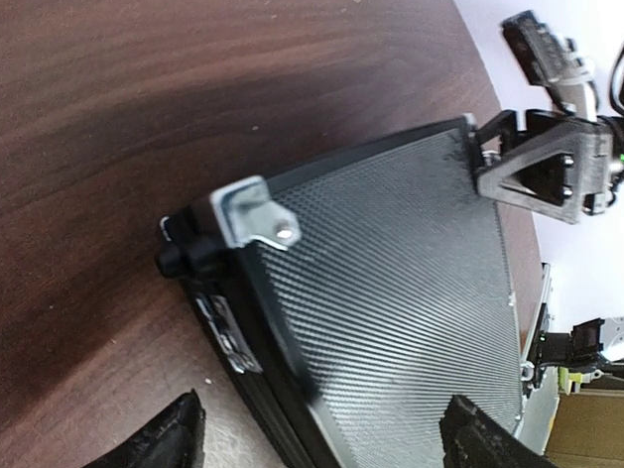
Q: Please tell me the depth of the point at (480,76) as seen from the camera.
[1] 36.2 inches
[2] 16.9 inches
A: 2
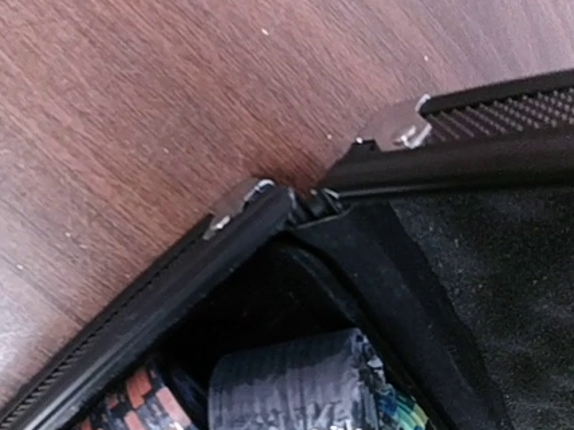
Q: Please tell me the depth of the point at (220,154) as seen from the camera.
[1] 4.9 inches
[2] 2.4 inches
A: 1
